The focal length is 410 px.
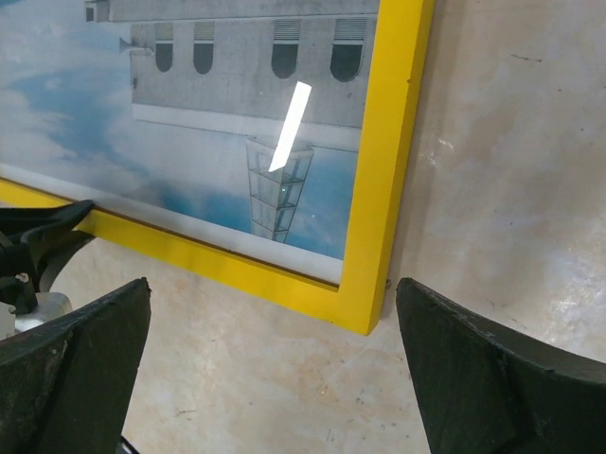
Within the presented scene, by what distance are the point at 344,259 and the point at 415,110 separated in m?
0.086

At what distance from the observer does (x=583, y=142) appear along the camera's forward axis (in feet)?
0.583

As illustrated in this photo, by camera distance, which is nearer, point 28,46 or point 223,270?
point 223,270

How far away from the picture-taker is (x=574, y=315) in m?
0.192

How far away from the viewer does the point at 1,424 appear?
0.214 feet

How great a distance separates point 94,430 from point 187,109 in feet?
0.722

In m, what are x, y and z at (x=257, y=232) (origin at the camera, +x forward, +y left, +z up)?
(0.266, 0.030, -0.003)

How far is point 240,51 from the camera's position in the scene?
0.248 m

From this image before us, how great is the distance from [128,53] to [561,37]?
10.48 inches

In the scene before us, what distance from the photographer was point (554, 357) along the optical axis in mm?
80

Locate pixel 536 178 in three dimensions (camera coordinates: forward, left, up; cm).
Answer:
(18.9, -10.5, 2.2)

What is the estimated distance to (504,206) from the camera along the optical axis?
19.7 centimetres

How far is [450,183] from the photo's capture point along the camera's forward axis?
20.7cm

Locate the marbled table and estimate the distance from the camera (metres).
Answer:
[545, 142], 0.184 metres

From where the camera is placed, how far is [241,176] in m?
0.265

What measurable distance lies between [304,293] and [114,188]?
7.29 inches

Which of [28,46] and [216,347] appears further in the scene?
[28,46]

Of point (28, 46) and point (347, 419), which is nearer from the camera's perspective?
point (347, 419)
